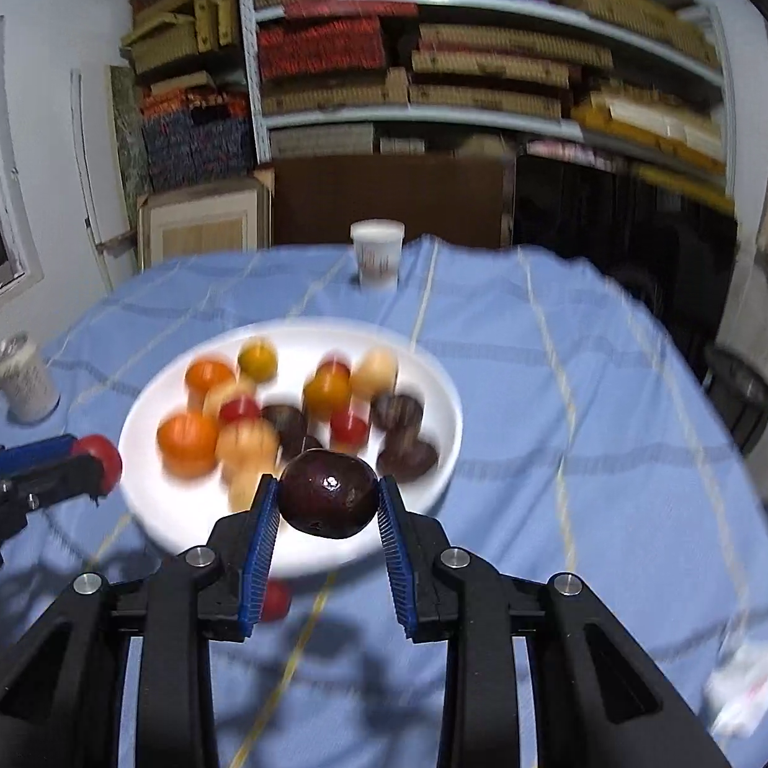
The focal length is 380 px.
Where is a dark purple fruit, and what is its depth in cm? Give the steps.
Pixel: (329, 494)
Endpoints: (318, 536), (338, 452)
Apparent size = √((338 - 318)² + (536 - 452)²) = 86 px
True size ≈ 2.8 cm
Distance from the camera = focal length × true size / apparent size = 380 × 2.8 / 86 = 12.4 cm
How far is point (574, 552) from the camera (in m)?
0.189
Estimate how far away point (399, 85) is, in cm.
95.7
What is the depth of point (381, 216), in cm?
123.3
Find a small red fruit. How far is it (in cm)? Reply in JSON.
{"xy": [276, 599], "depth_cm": 18.0}
